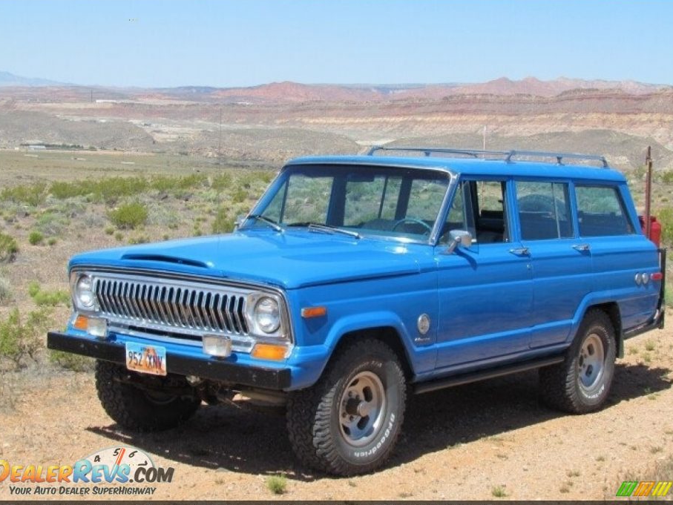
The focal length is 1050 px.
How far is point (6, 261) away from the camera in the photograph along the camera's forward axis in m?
19.7

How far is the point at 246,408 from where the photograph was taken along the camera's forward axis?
263 inches

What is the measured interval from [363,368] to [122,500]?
1.61m

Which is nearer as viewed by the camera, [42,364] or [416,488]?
[416,488]

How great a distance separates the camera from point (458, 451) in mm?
7250

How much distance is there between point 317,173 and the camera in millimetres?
7912

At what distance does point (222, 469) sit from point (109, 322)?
1.18 metres

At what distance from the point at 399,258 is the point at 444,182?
889 mm

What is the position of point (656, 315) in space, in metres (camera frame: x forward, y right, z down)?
(9.36, 2.86, 0.56)

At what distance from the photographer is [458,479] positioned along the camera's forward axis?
6539 millimetres

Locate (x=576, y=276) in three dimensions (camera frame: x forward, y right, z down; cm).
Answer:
(820, 188, 19)

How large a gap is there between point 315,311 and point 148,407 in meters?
1.98

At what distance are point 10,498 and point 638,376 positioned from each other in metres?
6.40

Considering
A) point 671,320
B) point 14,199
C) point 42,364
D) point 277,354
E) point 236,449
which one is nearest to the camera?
point 277,354

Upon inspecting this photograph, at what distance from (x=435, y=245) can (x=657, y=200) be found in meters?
37.0

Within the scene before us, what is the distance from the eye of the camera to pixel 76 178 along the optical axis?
58.9 metres

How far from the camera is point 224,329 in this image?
6131mm

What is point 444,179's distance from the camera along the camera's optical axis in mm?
7377

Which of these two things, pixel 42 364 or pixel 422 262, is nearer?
pixel 422 262

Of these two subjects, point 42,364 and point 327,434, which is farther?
point 42,364

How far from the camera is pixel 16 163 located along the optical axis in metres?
72.1

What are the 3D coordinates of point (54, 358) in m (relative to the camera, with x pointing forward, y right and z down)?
(9.38, -2.53, 0.95)

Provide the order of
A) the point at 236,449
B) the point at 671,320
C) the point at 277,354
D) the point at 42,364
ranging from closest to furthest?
the point at 277,354, the point at 236,449, the point at 42,364, the point at 671,320
